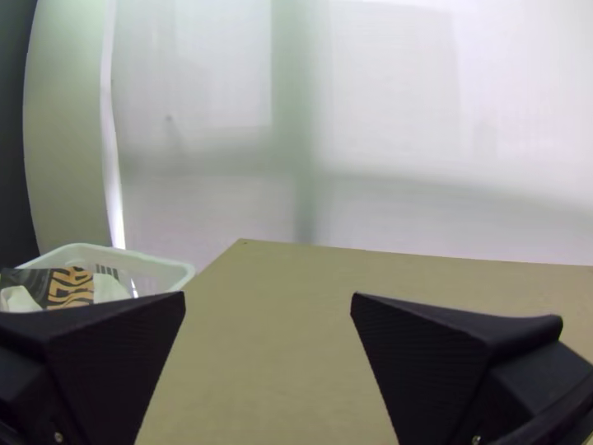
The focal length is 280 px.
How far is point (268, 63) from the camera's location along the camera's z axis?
21.60 inches

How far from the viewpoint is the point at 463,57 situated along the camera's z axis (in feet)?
1.551

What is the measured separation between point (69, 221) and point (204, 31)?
754mm

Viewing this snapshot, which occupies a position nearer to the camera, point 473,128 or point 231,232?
point 473,128

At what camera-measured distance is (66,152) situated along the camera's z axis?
26.46 inches

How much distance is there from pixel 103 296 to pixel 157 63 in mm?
563

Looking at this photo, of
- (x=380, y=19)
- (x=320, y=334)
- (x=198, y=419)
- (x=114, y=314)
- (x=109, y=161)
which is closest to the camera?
(x=114, y=314)

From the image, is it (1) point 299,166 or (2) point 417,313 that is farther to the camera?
(1) point 299,166

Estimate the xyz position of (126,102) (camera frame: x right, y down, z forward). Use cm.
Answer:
(-44.7, -32.8, 61.4)

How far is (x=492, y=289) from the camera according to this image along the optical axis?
0.389 meters

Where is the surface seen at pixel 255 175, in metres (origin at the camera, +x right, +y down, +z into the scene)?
(-0.091, -0.105, 0.630)

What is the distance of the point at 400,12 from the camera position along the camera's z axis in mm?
469

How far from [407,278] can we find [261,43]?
557mm

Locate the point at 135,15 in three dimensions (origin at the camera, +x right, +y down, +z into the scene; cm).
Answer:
(-42.0, -57.9, 53.0)

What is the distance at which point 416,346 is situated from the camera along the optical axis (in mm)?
68

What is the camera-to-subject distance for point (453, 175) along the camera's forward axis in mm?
559

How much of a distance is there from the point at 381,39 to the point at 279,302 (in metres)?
0.556

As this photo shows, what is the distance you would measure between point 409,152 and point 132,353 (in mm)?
609

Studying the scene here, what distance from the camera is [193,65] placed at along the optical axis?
0.565 metres

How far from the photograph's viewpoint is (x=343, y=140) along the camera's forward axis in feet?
1.913

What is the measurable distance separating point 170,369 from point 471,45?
2.589 feet

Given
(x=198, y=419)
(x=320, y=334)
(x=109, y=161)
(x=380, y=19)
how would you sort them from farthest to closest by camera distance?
(x=109, y=161) > (x=380, y=19) > (x=320, y=334) > (x=198, y=419)

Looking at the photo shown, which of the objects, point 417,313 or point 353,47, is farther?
point 353,47
